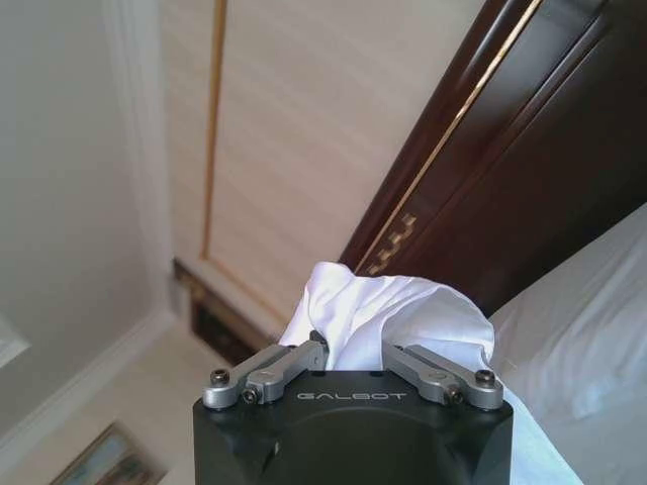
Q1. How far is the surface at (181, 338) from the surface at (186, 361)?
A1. Around 0.19m.

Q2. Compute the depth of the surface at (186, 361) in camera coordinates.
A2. Around 3.24m.

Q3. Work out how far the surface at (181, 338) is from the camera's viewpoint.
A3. Around 3.29m.

